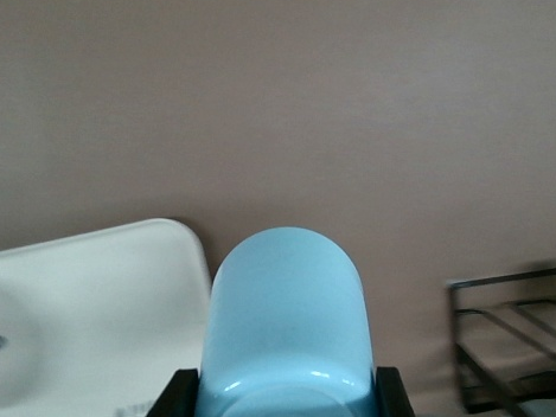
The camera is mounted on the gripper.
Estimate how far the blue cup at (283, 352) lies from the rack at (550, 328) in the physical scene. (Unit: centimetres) approximately 40.7 centimetres
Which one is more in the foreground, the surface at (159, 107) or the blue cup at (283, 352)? the blue cup at (283, 352)
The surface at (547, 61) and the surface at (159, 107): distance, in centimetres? approximately 35.2 centimetres
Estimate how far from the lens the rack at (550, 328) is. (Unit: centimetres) approximately 42.7 centimetres
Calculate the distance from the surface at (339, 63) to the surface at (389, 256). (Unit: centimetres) approximately 18.1 centimetres
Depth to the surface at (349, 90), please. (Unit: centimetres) approximately 40.4 centimetres
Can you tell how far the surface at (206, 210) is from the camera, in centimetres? approximately 41.6 centimetres
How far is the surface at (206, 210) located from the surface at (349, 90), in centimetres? approximately 16.5 centimetres
